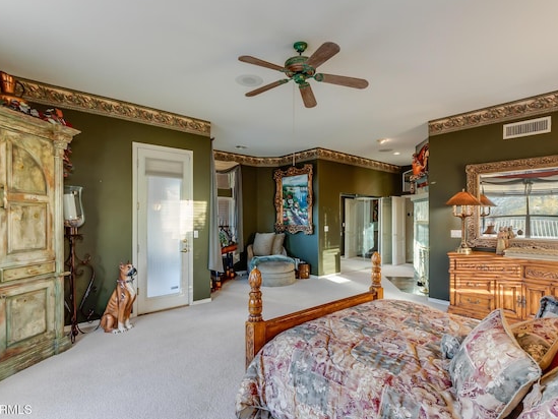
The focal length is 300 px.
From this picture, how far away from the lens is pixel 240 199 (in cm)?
676

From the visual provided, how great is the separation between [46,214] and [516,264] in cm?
502

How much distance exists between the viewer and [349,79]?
7.90 feet

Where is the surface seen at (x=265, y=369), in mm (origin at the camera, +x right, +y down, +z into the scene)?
(-79, 977, 1830)

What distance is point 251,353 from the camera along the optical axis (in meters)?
2.00

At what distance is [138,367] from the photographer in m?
2.71

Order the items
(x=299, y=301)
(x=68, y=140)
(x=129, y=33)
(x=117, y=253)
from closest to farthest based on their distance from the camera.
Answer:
(x=129, y=33), (x=68, y=140), (x=117, y=253), (x=299, y=301)

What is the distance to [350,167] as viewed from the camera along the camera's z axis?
711 centimetres

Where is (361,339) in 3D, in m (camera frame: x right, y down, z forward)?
(0.50, 0.78, 1.80)

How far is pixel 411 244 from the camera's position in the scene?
8224mm

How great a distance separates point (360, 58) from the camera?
9.10 ft

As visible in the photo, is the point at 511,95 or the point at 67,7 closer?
the point at 67,7

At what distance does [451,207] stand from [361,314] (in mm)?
3000

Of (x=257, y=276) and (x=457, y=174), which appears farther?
(x=457, y=174)

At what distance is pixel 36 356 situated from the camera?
9.11 feet

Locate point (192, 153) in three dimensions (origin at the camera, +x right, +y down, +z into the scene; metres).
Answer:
(-1.32, -0.86, 4.63)

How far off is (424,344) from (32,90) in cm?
443

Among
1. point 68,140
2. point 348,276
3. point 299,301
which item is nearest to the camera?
point 68,140

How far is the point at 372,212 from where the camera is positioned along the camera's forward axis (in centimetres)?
884

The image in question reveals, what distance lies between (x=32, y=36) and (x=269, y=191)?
17.3 ft

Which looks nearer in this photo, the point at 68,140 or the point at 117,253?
the point at 68,140

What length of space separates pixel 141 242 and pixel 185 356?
1831 mm

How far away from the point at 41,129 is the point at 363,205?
25.2ft
